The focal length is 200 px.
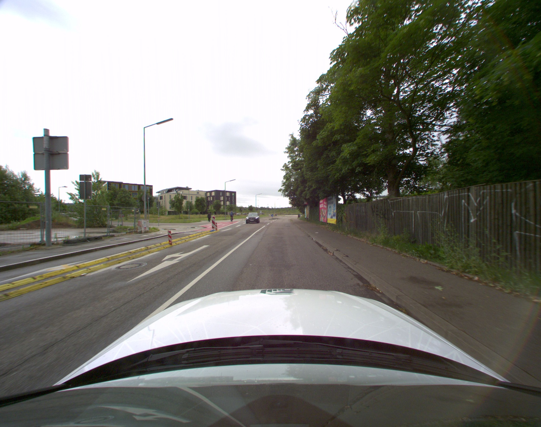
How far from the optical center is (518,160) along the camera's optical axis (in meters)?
4.47

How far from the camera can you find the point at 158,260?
6.61 metres

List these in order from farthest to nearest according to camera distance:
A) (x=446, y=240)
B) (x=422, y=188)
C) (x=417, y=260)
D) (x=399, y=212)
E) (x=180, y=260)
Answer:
(x=422, y=188), (x=399, y=212), (x=180, y=260), (x=417, y=260), (x=446, y=240)

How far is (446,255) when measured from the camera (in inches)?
191

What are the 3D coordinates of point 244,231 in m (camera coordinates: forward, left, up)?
(15.73, 2.32, -1.47)

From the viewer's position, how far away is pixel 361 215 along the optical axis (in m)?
11.8

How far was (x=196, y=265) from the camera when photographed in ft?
19.2

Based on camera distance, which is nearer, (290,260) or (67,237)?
(290,260)

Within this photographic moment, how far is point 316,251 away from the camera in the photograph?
7764mm

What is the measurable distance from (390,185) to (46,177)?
16.0 meters

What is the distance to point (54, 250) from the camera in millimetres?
8537

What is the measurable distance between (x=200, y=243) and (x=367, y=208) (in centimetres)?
899

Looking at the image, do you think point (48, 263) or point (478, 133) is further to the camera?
point (48, 263)

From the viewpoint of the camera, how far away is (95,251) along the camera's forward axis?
872cm

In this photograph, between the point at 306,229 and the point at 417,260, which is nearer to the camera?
the point at 417,260

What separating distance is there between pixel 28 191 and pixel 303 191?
140 ft

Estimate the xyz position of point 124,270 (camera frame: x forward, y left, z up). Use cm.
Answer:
(545, 404, -156)

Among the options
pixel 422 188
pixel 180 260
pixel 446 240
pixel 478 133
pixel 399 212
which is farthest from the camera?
pixel 422 188

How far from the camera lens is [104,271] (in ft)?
18.4

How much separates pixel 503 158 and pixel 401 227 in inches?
146

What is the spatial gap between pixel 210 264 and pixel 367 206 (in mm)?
8735

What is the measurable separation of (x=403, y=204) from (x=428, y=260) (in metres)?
2.98

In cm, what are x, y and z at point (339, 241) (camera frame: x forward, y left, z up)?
(966, -311, -136)
